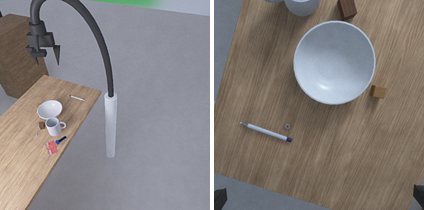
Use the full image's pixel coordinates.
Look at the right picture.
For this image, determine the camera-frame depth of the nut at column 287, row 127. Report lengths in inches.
Estimated at 17.5 in.

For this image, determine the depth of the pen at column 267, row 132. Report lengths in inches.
Estimated at 17.3 in.

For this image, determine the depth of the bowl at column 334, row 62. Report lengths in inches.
Estimated at 16.7 in.

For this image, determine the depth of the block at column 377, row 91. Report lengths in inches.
Estimated at 16.5 in.

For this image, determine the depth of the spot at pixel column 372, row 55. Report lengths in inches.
Estimated at 15.3 in.

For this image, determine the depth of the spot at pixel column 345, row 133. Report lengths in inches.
Estimated at 18.0 in.

